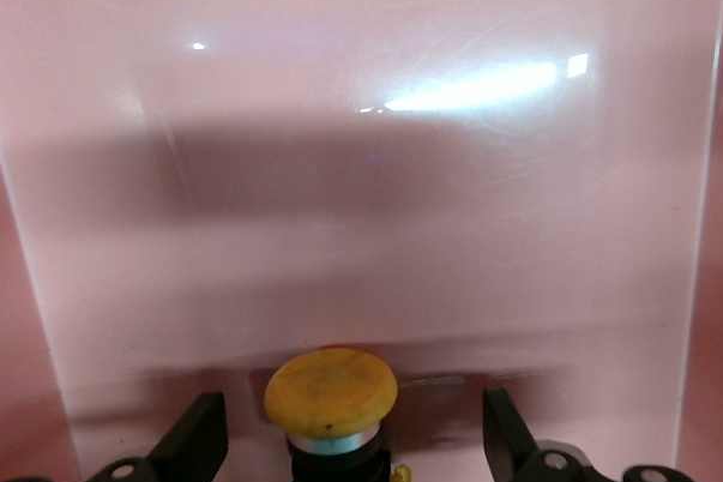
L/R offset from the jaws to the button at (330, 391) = 0.7 cm to the left
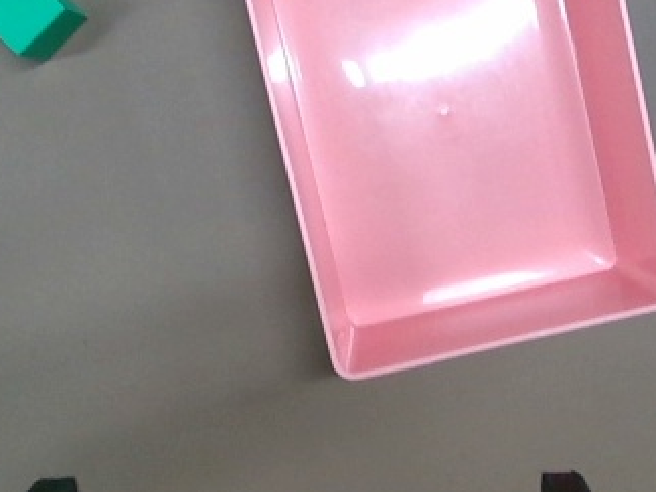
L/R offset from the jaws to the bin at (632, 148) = 20.4 cm to the right
